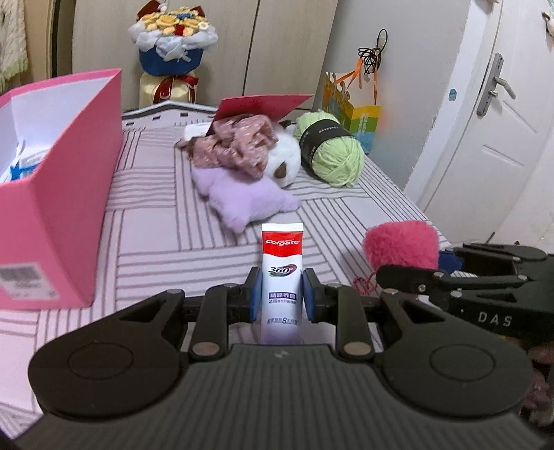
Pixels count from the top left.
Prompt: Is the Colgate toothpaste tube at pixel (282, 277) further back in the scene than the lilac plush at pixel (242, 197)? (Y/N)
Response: N

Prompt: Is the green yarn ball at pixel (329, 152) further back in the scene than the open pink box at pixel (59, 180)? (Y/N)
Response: Y

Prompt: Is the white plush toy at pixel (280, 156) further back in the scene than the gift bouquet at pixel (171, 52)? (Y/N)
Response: N

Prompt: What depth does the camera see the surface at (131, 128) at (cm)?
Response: approximately 38.7 centimetres

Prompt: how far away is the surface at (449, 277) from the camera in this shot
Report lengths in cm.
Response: approximately 13.2 centimetres

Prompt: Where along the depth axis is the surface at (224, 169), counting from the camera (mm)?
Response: approximately 245 millimetres

